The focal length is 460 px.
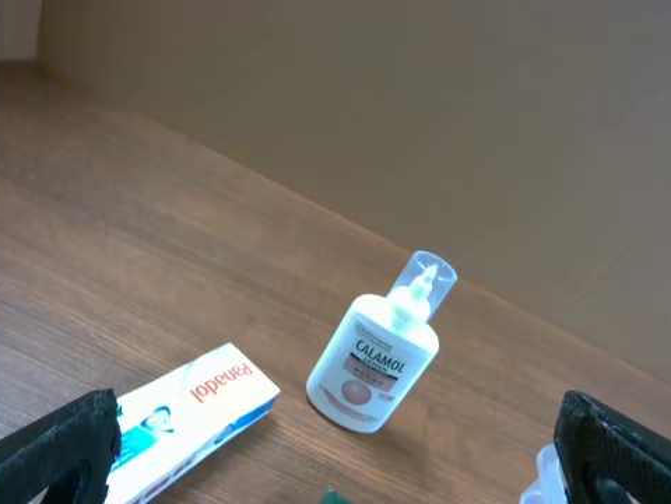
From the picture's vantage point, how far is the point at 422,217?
0.610 m

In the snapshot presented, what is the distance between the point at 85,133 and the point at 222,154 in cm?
17.1

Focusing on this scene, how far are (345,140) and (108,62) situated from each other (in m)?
0.344

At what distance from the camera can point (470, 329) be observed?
51.8cm

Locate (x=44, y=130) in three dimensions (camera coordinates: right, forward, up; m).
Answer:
(-0.315, 0.490, 0.131)

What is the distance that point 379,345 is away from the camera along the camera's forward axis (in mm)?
284

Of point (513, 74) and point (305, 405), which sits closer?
point (305, 405)

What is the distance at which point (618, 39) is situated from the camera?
47.6 centimetres

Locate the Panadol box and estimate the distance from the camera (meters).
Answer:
(193, 403), 0.253 meters

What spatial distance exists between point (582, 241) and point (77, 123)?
0.635 meters

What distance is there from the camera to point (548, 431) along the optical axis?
1.380ft

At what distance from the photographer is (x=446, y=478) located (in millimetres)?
323

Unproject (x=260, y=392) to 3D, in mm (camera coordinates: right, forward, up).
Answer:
(-46, 282, -87)

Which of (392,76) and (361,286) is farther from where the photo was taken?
(392,76)

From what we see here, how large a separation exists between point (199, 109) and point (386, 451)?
498 millimetres

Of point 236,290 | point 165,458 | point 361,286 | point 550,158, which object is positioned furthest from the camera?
point 550,158

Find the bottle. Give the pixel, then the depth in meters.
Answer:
(380,360), 0.289 meters

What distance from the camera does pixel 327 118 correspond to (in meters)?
0.582

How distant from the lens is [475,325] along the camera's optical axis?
0.535 meters
